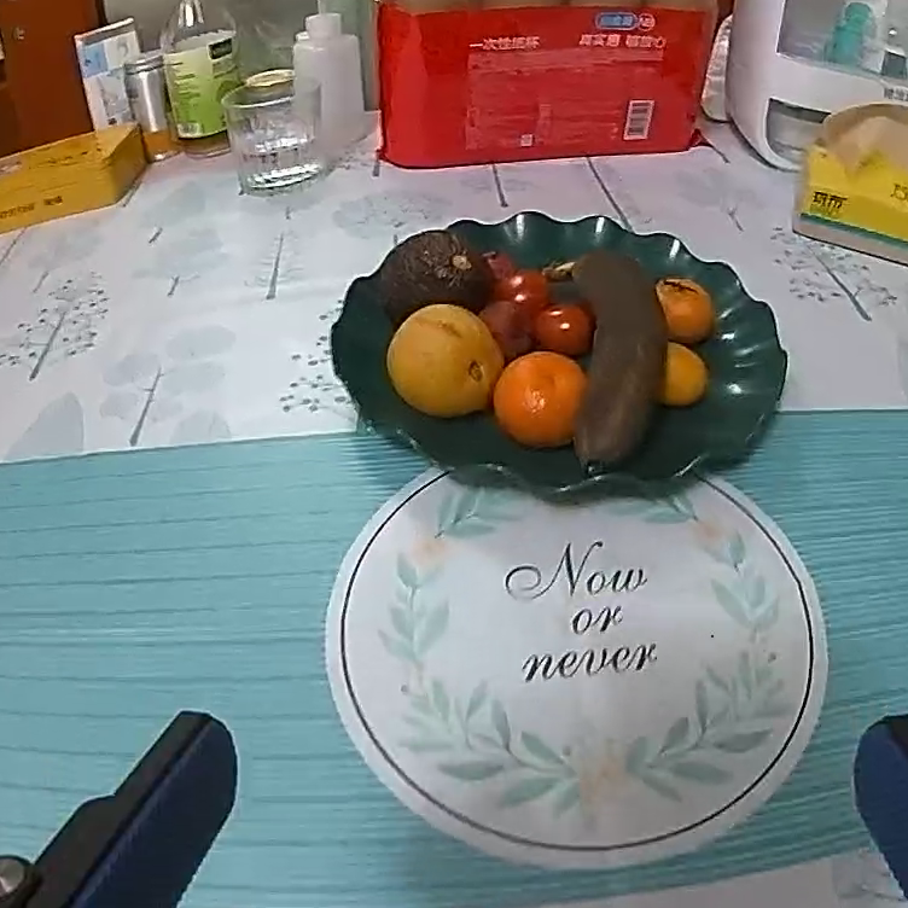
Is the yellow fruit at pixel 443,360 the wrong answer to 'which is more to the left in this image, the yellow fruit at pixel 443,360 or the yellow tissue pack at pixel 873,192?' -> no
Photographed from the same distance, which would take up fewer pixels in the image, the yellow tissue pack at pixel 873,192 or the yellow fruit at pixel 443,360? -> the yellow fruit
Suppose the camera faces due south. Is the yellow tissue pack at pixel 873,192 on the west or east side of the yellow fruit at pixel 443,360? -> west
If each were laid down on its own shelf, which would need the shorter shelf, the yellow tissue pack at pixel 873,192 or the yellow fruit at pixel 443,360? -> the yellow fruit
